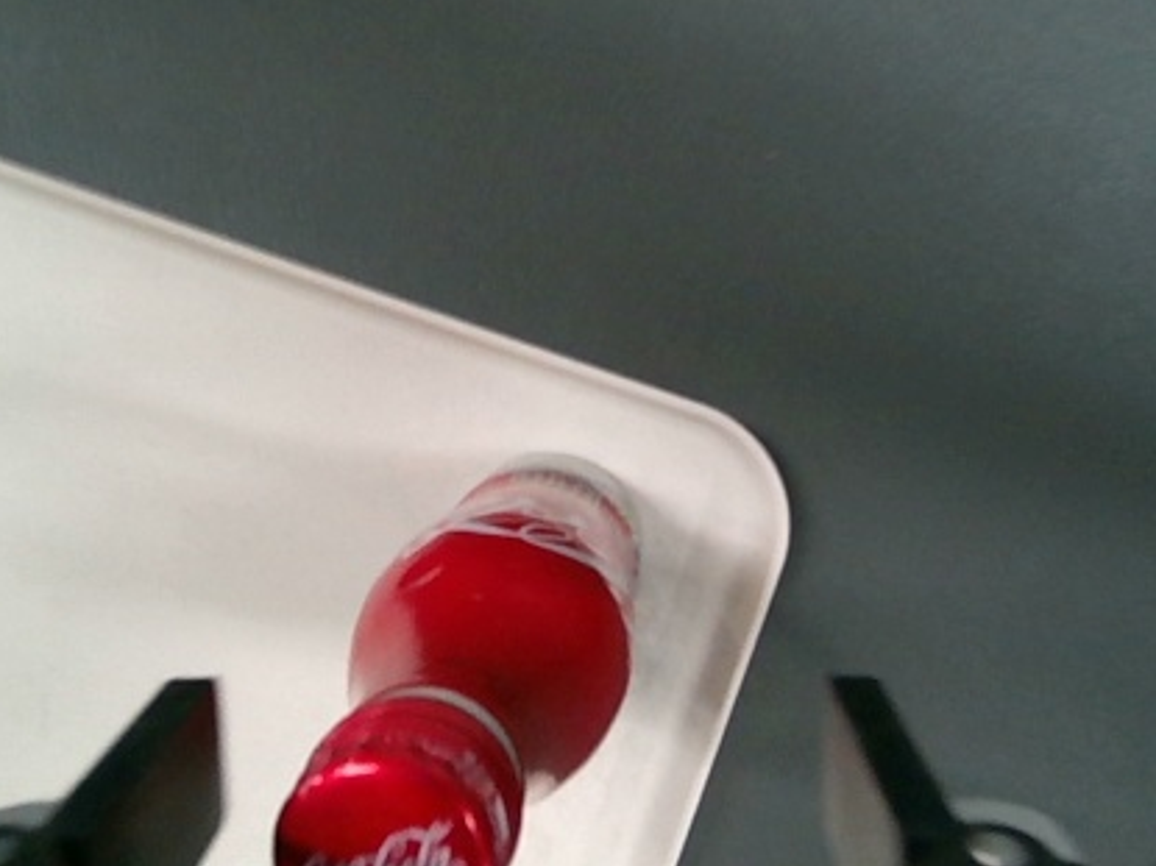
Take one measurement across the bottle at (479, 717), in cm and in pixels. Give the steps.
Real size ≈ 4.8 cm
Edges: (351, 654), (578, 767)
Apparent size = √((578 - 351)² + (767 - 654)²) = 254 px
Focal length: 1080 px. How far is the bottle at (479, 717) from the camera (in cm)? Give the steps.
Depth = focal length × real size / apparent size = 1080 × 4.8 / 254 = 20.4 cm
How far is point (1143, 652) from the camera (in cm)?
31.4
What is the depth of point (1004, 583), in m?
0.316
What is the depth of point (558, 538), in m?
0.219
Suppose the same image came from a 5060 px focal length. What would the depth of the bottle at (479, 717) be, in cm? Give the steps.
Depth = focal length × real size / apparent size = 5060 × 4.8 / 254 = 95.6 cm
